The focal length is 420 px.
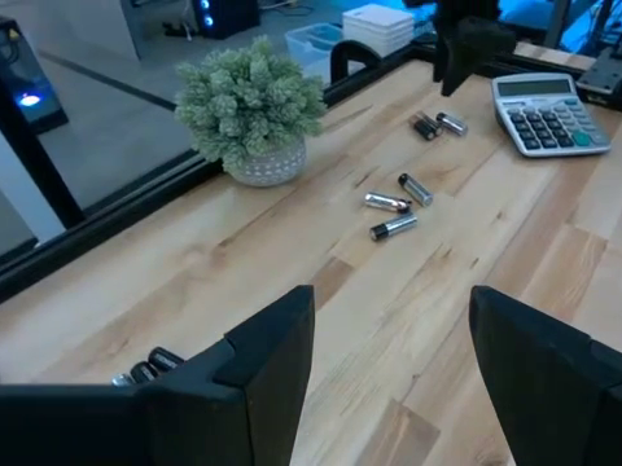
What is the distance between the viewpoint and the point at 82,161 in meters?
2.381

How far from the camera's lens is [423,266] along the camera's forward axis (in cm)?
38.8

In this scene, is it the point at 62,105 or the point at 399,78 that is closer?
the point at 399,78

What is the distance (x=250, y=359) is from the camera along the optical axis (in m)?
0.070

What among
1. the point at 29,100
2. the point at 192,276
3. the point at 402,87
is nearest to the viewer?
the point at 192,276

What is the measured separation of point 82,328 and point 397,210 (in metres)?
0.309

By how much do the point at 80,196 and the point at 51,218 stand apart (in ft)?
1.999

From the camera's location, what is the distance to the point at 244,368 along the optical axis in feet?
0.218

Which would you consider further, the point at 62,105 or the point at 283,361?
the point at 62,105

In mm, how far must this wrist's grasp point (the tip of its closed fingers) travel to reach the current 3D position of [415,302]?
263

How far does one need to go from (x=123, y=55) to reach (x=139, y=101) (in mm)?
952

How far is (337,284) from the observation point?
38.1 cm

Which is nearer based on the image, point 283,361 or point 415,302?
point 283,361

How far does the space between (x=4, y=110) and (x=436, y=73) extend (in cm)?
136.0

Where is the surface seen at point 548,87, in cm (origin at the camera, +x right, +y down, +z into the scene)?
(33.6, -20.7, 56.1)

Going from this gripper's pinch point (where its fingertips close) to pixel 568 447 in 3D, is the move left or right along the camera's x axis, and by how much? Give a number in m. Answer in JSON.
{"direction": "right", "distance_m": 0.019}

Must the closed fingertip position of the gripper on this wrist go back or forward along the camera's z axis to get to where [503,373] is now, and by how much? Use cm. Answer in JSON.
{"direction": "back", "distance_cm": 2.5}

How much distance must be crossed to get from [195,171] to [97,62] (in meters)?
3.516

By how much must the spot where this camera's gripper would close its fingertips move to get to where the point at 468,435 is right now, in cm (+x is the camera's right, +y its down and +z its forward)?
(8.5, 11.7, 16.4)

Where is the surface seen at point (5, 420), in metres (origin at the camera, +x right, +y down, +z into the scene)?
(-0.026, 0.016, 0.039)

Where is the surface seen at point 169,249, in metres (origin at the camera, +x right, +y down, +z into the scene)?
(-0.140, 0.016, 0.434)

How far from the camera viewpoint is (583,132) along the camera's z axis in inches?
19.90

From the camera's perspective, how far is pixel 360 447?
0.903ft

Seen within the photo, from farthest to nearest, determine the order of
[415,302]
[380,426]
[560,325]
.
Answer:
1. [415,302]
2. [380,426]
3. [560,325]

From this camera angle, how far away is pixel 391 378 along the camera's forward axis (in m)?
0.309

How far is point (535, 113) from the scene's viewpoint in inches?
21.08

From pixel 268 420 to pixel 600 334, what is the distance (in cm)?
34.7
